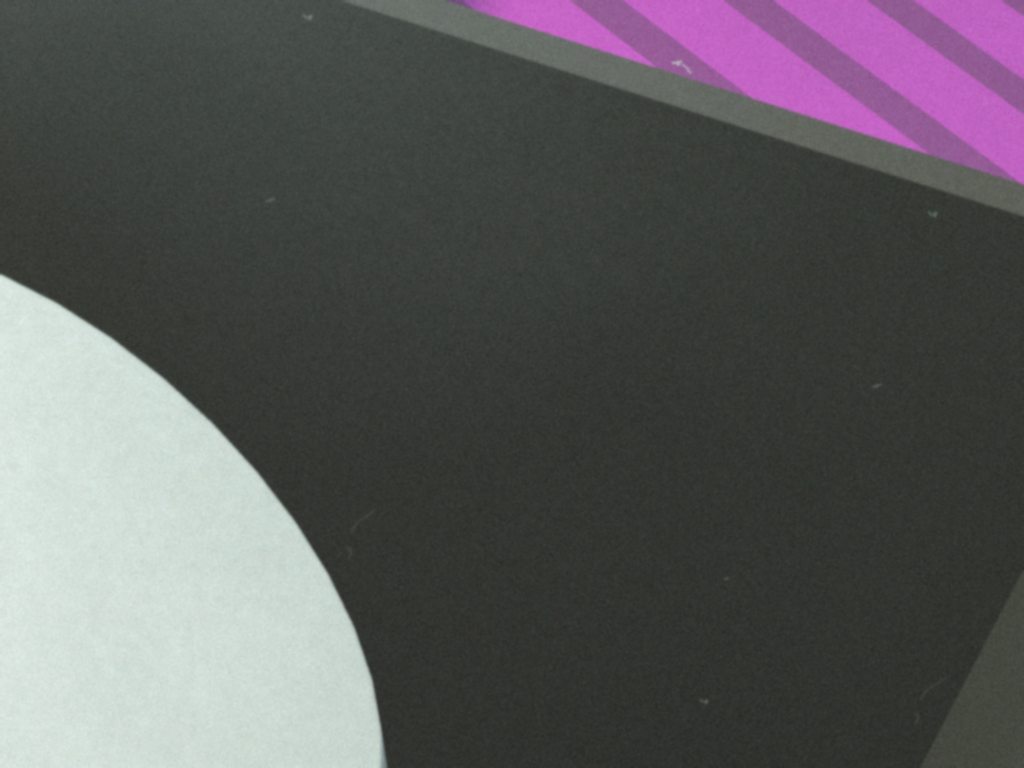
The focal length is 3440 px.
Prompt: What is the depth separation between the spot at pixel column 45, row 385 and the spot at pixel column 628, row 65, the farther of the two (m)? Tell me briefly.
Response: My estimate is 0.058 m.

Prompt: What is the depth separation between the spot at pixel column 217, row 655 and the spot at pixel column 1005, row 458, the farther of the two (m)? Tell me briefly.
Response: My estimate is 0.089 m.

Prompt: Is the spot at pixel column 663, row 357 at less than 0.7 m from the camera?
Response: yes

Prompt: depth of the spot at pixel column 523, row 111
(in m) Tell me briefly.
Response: Somewhere near 0.387 m.

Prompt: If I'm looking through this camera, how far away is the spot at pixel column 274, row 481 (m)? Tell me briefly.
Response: Somewhere near 0.415 m.

